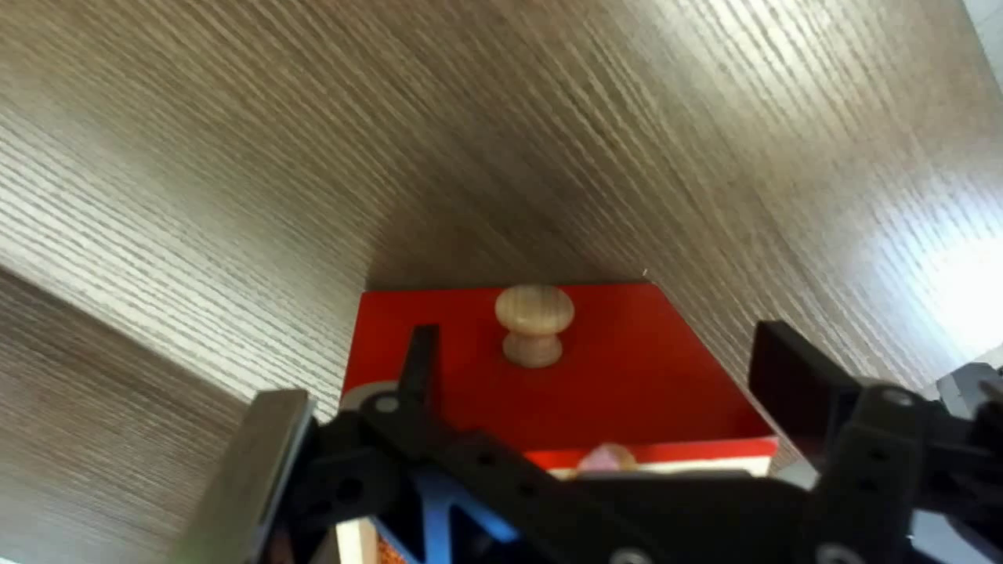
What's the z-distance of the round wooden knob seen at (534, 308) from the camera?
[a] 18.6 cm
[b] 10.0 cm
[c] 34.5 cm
a
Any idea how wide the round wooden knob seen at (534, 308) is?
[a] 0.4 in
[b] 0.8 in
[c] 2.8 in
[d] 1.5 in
b
